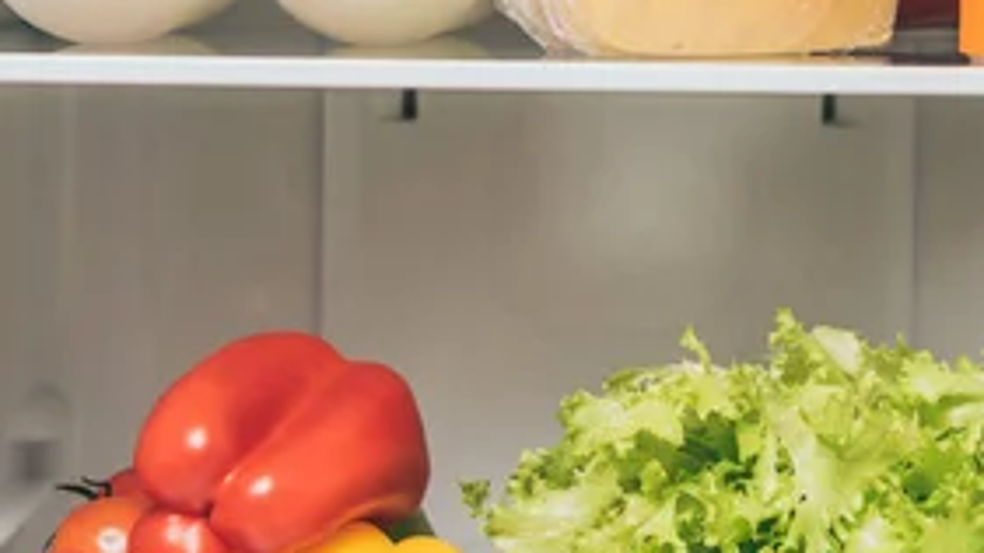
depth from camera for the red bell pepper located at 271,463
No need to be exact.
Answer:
~116 centimetres
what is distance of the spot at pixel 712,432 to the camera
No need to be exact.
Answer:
~117 centimetres
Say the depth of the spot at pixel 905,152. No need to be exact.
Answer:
~139 centimetres
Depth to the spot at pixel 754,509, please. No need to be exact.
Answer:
~112 centimetres
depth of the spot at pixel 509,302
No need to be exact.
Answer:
~139 centimetres
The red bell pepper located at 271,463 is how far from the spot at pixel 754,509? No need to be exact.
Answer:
~17 centimetres
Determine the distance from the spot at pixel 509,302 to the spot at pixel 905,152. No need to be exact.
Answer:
~17 centimetres
